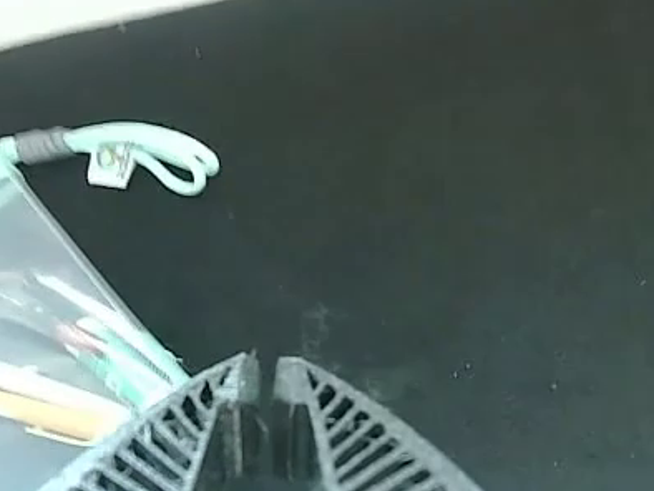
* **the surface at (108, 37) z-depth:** 480 mm
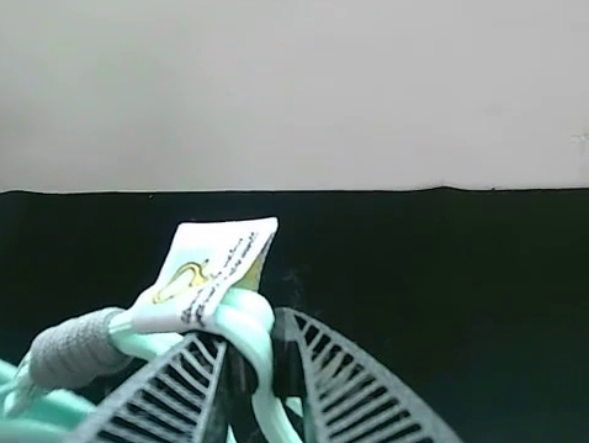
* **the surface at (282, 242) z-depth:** 497 mm
